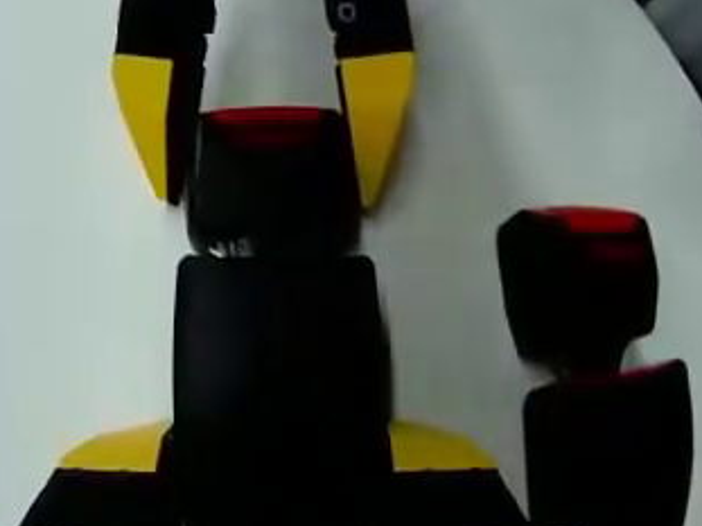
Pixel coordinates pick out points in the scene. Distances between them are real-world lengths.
The estimated distance from pixel (536,177) to pixel (16,73) is 22.6cm.
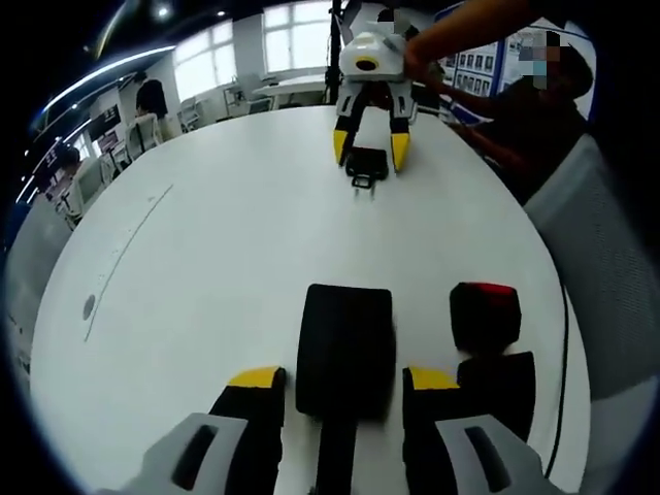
The estimated distance from pixel (222,209) to pixel (220,130) is 45.6cm.
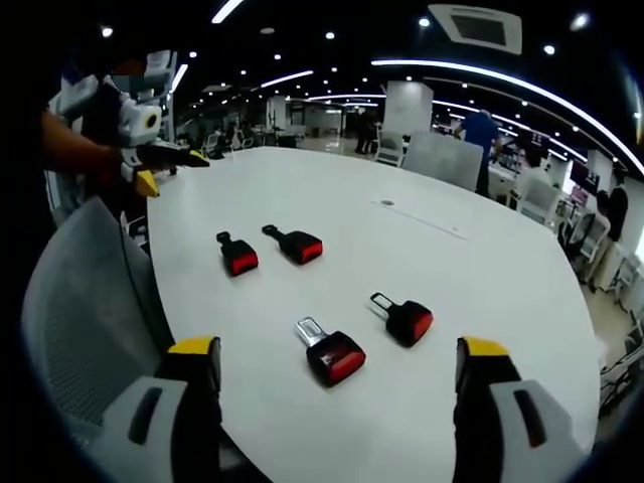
The estimated distance from pixel (192,158) to pixel (254,363) is 32.6cm.
